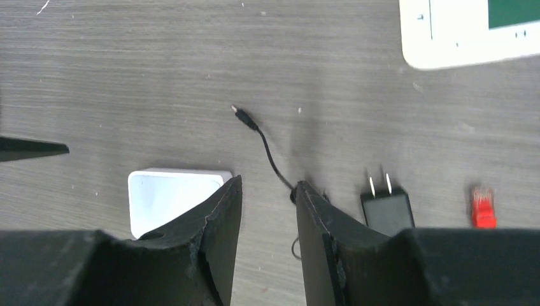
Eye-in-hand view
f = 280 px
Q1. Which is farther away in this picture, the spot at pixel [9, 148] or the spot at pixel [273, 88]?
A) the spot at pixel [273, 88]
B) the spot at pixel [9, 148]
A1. A

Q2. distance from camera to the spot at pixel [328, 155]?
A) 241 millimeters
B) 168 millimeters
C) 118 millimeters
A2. A

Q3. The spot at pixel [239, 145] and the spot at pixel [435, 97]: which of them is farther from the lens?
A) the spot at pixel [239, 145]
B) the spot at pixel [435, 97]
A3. A

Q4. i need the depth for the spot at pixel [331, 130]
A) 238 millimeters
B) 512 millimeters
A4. A

